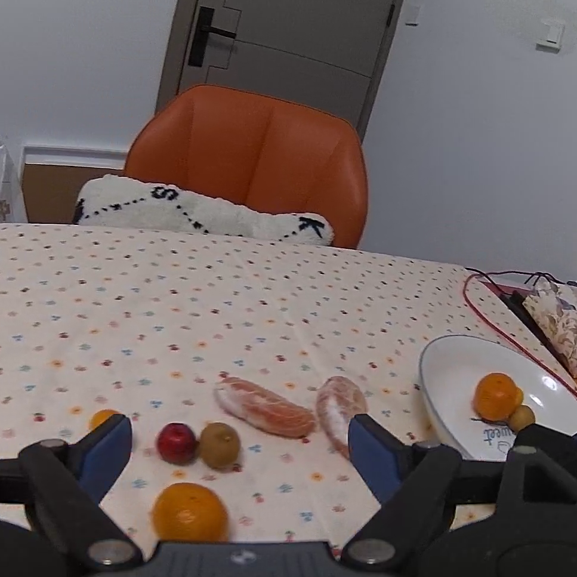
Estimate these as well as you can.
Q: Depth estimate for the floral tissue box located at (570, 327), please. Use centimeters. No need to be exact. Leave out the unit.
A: 48
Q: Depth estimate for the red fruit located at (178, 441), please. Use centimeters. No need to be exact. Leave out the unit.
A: 25
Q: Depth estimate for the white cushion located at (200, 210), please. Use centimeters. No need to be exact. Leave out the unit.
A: 79
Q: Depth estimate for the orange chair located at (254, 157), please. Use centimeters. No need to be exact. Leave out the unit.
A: 86
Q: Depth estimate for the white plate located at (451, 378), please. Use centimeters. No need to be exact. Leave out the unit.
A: 37
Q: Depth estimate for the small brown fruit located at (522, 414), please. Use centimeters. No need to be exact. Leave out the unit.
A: 33
